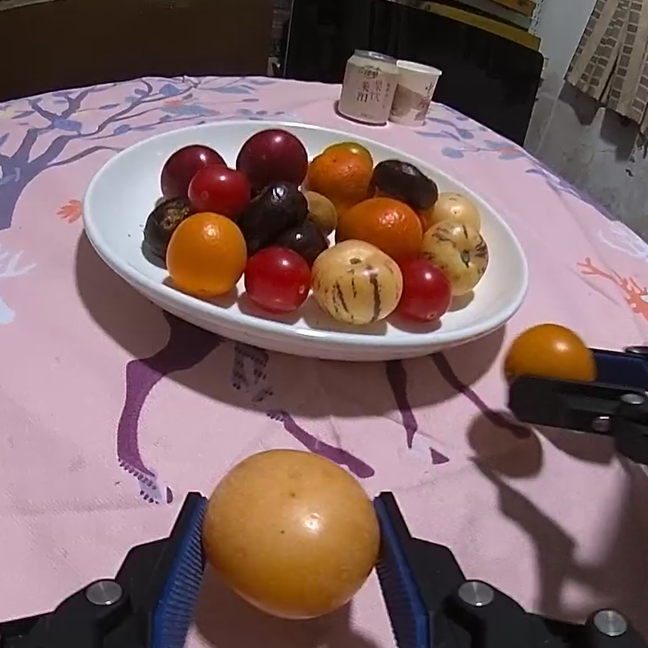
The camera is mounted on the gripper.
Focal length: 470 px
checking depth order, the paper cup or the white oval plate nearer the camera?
It looks like the white oval plate is nearer.

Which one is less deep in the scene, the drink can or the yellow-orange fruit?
The yellow-orange fruit is closer.

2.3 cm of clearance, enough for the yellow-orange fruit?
no

